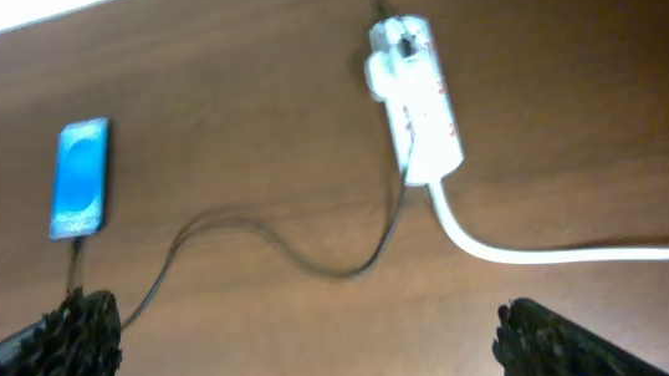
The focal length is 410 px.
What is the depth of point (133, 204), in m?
0.534
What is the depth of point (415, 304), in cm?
43.7
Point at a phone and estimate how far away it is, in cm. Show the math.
Pixel: (80, 178)
Opposite edges: (75, 236), (83, 121)
Apparent size = √((83 - 75)² + (236 - 121)²) = 115 px
Actual size ≈ 16.3 cm
Depth = focal length × actual size / apparent size = 410 × 16.3 / 115 = 58.1 cm
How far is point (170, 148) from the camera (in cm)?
55.1
